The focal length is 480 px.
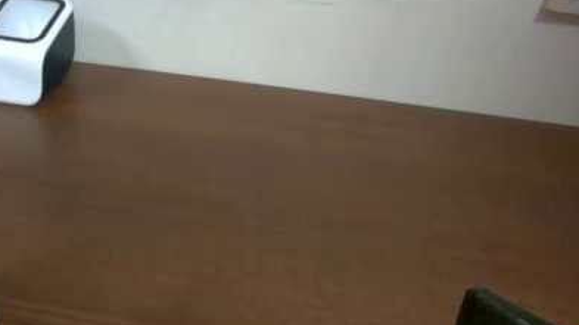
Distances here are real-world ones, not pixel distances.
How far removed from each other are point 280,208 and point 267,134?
126mm

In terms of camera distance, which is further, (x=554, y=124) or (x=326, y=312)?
(x=554, y=124)

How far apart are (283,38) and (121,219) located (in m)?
0.33

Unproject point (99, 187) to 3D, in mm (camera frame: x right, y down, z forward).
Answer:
(-161, 22, 389)

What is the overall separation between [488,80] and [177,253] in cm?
47.3

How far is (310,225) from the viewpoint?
400 mm

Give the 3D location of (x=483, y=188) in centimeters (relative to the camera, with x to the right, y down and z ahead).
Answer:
(18.8, 2.5, 50.2)

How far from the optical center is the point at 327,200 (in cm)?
43.5

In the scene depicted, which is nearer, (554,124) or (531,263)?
(531,263)

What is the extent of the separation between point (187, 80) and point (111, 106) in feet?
0.41

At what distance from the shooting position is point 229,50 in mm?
600

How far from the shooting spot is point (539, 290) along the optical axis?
15.38 inches

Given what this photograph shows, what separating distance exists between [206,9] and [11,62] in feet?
0.77

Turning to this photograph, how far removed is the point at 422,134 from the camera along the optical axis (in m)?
0.58

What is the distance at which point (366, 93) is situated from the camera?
2.100 ft

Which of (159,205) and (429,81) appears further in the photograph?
(429,81)

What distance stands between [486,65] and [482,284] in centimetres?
33.8

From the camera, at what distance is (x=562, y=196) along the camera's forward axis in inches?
20.32

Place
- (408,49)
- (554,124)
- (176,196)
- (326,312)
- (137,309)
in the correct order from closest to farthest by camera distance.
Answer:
(137,309), (326,312), (176,196), (408,49), (554,124)

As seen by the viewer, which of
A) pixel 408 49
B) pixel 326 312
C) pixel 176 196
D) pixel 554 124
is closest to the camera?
pixel 326 312

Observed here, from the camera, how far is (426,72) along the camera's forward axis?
24.72 inches

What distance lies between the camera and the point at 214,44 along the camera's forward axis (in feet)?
1.95

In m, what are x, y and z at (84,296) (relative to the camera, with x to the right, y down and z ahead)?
(-0.131, 0.086, 0.295)
